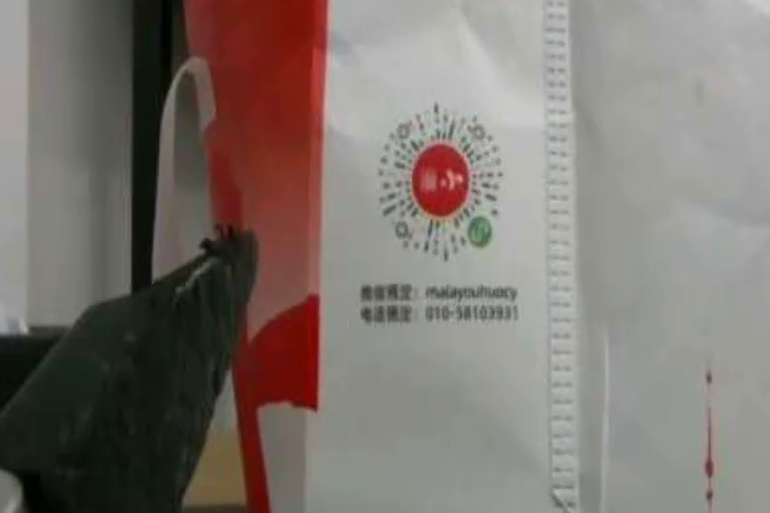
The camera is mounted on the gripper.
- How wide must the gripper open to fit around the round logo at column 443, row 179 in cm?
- About 2.2 centimetres.
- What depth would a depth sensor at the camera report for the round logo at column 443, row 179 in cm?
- About 24.8 centimetres.
